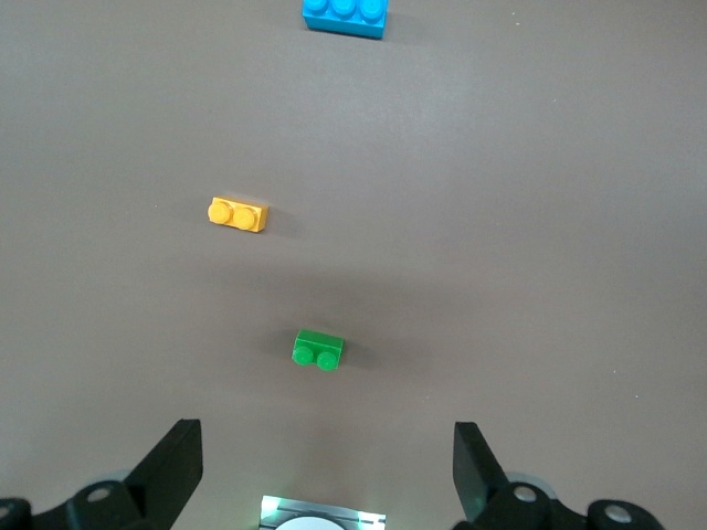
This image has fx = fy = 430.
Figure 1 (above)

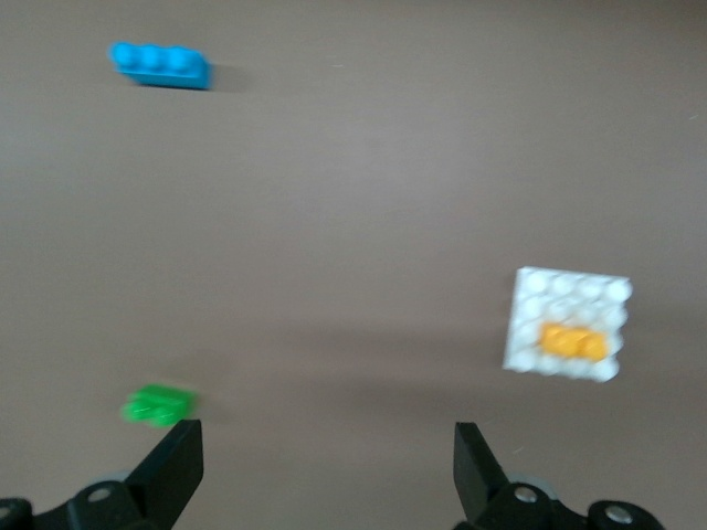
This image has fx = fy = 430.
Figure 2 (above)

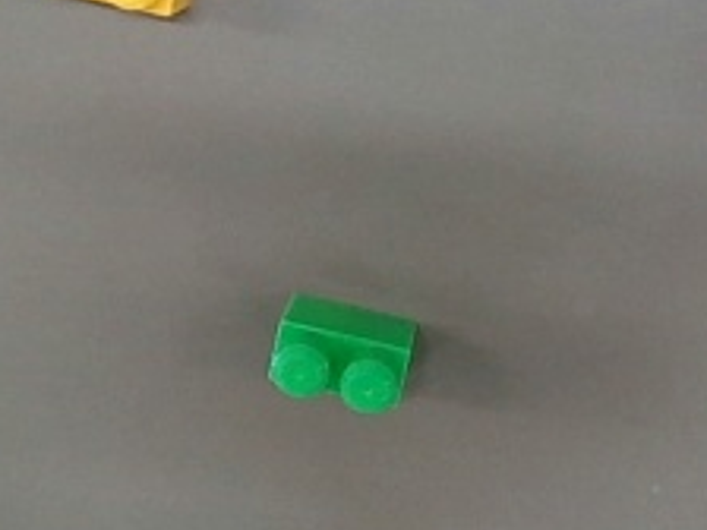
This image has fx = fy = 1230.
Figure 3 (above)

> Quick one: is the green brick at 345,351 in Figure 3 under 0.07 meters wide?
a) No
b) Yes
b)
